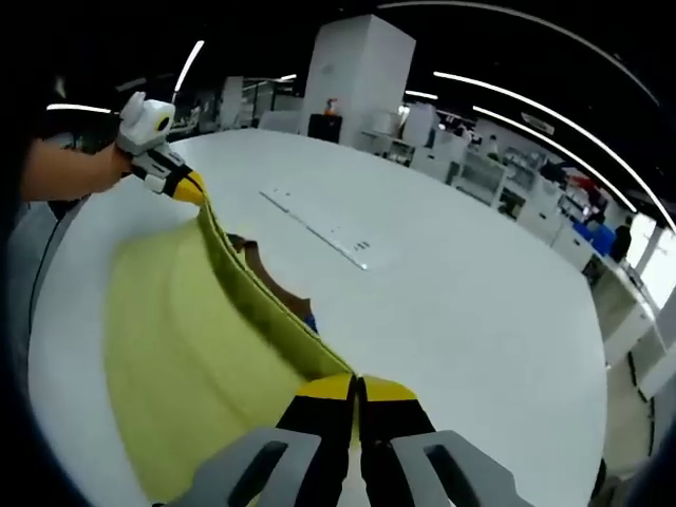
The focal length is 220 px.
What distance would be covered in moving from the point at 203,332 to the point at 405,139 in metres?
2.416

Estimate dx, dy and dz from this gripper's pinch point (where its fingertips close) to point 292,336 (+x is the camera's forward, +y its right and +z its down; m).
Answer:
(0.020, -0.051, -0.009)

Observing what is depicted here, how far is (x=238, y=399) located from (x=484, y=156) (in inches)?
81.79

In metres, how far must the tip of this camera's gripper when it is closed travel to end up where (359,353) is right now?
0.052

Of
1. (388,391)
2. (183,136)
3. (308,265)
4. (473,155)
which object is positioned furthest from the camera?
(183,136)

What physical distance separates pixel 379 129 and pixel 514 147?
4.446m

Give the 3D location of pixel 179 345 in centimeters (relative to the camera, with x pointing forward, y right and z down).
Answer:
(13.6, -13.8, 6.2)

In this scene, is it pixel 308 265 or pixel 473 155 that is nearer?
pixel 308 265

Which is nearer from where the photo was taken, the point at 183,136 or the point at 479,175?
the point at 479,175

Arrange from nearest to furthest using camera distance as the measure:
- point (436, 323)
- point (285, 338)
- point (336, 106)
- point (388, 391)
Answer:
point (388, 391), point (285, 338), point (436, 323), point (336, 106)

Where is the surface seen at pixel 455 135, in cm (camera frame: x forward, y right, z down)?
(171.1, 103.6, -129.6)

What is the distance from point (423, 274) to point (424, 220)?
0.570ft

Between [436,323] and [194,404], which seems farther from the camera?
[436,323]

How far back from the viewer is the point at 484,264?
0.322 metres

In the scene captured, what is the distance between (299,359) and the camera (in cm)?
14.2

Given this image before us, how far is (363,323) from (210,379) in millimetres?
140

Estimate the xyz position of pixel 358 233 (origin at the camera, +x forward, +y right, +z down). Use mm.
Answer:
(324, 14, -52)

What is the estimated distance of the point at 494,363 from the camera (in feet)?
0.588

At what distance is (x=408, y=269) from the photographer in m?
0.276

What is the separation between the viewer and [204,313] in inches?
6.47

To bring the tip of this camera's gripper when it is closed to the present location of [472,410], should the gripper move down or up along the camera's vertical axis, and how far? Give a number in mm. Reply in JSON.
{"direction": "down", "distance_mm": 64}

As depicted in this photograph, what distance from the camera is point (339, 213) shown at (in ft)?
1.201

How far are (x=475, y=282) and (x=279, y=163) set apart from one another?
1.918 feet

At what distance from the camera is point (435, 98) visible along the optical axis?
409.0cm

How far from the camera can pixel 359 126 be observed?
237.0cm

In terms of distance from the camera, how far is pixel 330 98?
2175 millimetres

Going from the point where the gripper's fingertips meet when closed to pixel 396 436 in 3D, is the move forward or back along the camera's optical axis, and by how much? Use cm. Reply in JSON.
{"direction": "back", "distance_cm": 6.9}
